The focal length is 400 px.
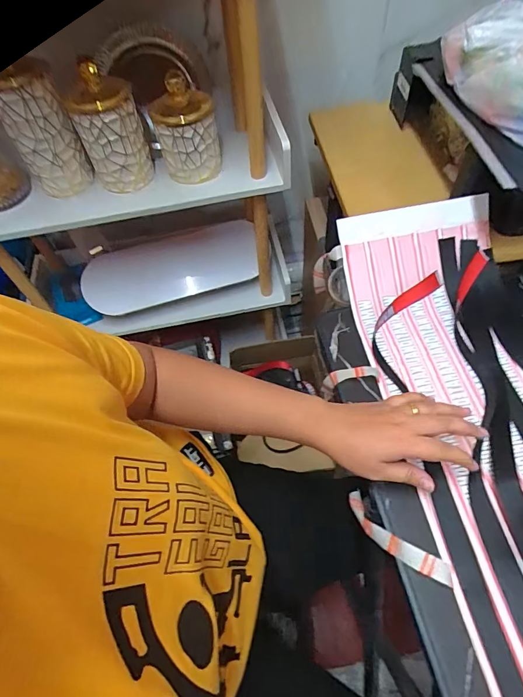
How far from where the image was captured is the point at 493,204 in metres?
0.542

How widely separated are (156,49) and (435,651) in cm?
92.0

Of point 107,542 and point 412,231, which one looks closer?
point 107,542

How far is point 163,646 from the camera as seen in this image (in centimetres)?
24.7

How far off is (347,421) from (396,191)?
0.540 meters

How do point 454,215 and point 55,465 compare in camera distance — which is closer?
point 55,465

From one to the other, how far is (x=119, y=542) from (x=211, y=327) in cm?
96.7

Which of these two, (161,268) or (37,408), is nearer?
(37,408)

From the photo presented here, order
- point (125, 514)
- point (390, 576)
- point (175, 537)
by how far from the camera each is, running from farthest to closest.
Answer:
point (390, 576) → point (175, 537) → point (125, 514)

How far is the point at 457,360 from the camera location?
0.505 meters

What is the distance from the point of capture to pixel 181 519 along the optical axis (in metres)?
0.288

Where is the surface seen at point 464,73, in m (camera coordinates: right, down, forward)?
(0.271, -0.367, 0.537)

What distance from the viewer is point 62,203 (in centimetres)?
67.5

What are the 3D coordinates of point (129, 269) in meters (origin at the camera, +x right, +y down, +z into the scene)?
(-0.370, -0.221, 1.132)

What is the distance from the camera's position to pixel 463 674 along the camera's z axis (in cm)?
34.4

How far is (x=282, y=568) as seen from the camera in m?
0.665

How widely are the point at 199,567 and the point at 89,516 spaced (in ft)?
0.347

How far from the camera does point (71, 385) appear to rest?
0.837 ft

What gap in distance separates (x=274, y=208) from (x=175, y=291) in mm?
365

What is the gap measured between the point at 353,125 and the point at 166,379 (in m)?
0.587

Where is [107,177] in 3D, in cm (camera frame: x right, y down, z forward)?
(-24.6, -27.4, 64.3)

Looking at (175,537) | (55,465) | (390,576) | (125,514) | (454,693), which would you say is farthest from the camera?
(390,576)

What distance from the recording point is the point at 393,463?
0.403m
